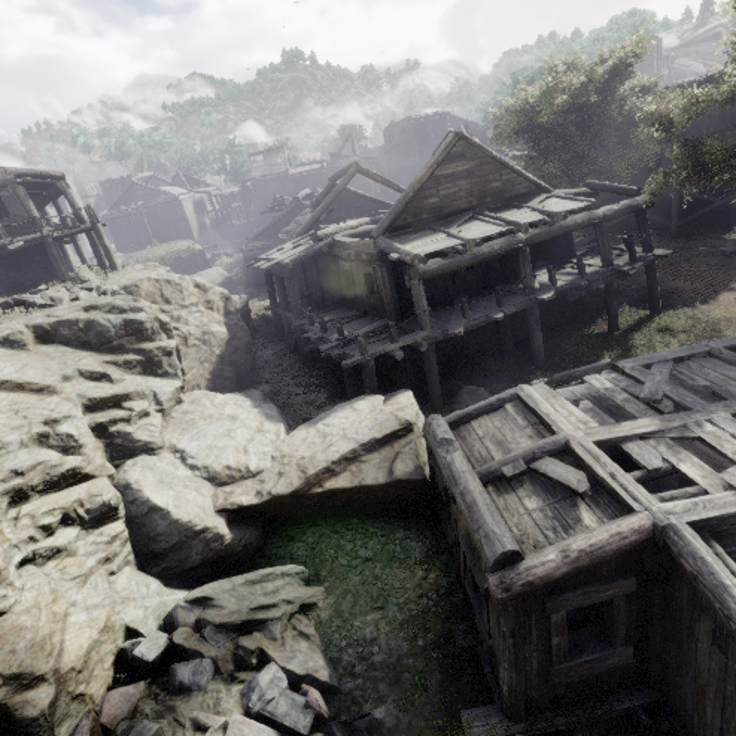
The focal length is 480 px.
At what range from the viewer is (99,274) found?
22.3m

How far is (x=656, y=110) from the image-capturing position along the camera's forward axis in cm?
1749

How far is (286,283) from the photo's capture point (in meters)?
29.7

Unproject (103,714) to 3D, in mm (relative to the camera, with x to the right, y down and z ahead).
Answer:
(-4260, 5536, 7788)

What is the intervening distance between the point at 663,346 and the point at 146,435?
18234 mm

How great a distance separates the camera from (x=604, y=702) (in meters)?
7.76

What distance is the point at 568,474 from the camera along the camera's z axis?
8.16 m

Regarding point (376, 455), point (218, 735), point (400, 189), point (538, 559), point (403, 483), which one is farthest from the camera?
point (400, 189)

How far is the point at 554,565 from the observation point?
22.7 ft

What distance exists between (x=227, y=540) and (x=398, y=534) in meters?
4.08

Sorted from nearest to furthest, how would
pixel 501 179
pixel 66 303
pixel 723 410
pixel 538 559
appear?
1. pixel 538 559
2. pixel 723 410
3. pixel 66 303
4. pixel 501 179

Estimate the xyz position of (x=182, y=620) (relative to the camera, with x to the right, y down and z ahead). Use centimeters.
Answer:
(-363, 489, 942)

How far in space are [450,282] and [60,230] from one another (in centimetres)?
1939

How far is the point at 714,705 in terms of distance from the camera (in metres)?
6.47

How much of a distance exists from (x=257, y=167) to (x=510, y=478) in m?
61.6

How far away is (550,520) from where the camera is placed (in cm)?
774

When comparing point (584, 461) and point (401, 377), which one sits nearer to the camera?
point (584, 461)

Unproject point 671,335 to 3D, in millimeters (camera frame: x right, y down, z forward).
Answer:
(11745, -1308, 19039)

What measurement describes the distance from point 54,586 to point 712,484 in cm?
1122

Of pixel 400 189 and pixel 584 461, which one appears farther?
pixel 400 189

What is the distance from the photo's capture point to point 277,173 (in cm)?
6179

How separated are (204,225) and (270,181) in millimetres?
10530

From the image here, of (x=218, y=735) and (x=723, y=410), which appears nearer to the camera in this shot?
(x=218, y=735)
